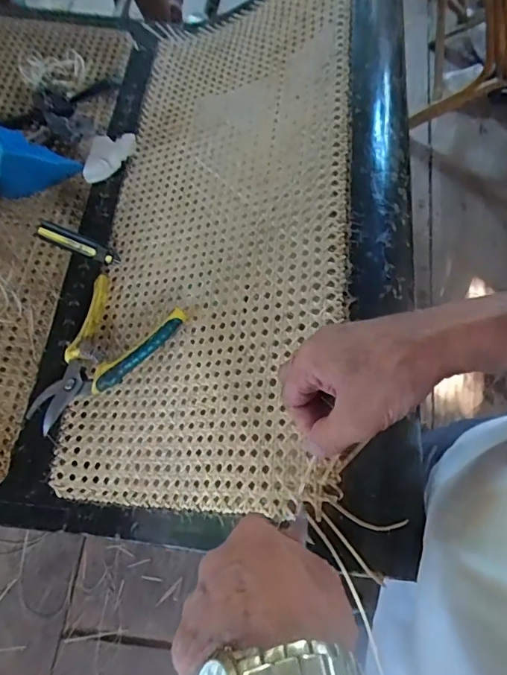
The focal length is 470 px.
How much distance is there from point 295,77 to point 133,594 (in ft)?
3.663

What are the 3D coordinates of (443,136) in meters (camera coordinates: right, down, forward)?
(0.639, -0.677, 1.591)

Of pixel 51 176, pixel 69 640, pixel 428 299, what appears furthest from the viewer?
pixel 428 299

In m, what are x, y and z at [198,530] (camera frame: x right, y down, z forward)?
(-0.047, 0.166, 0.406)

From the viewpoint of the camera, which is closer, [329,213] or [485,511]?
[485,511]

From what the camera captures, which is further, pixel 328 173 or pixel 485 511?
pixel 328 173

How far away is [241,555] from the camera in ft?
0.814

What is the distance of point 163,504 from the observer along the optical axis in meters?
0.438

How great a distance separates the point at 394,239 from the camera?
1.471ft

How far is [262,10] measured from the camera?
665mm

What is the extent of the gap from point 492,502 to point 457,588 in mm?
52

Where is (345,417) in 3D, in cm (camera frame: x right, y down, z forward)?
(5.8, 5.0, 29.7)

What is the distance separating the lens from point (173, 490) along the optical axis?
43.7 cm

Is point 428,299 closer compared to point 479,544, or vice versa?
point 479,544

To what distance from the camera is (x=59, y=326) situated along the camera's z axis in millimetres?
550

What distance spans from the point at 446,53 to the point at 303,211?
1732mm

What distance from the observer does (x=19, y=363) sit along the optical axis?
53.0 centimetres

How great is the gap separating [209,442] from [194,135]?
401 mm

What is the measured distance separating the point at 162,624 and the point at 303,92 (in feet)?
3.695

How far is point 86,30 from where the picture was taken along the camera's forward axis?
73.1cm

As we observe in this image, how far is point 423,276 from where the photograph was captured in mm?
1452

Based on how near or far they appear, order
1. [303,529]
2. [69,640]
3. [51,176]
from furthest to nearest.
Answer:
[69,640], [51,176], [303,529]

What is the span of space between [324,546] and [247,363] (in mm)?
169
